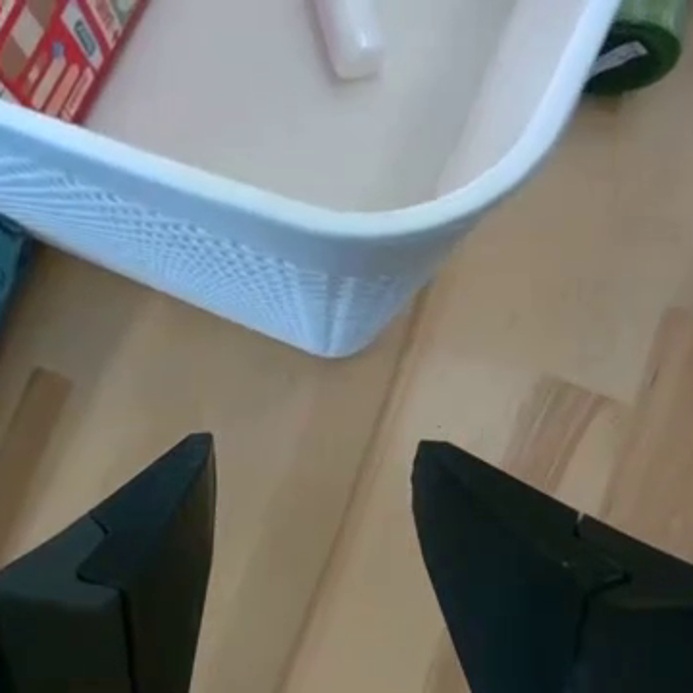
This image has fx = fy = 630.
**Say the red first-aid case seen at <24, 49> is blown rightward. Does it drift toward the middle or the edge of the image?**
The middle.

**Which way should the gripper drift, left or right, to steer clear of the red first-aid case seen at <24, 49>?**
Right.

